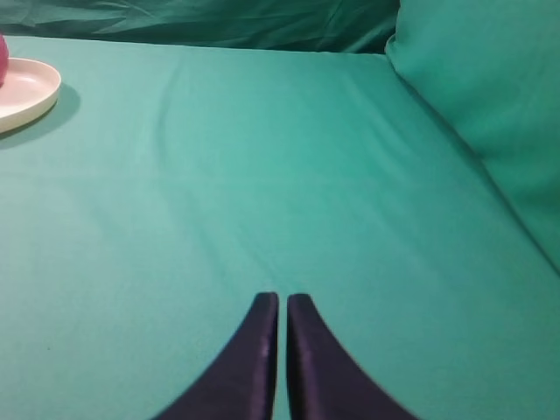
Of the two, point (x=272, y=192) and point (x=282, y=140), which is closest to the camera? Answer: point (x=272, y=192)
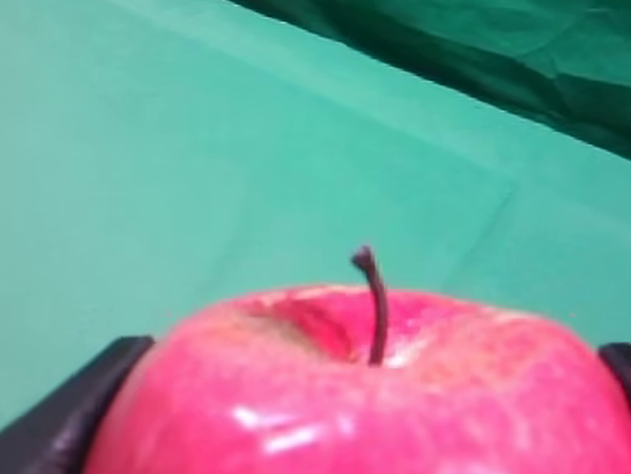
Of the two, point (x=142, y=468) and point (x=163, y=250), which is closest to the camera? Answer: point (x=142, y=468)
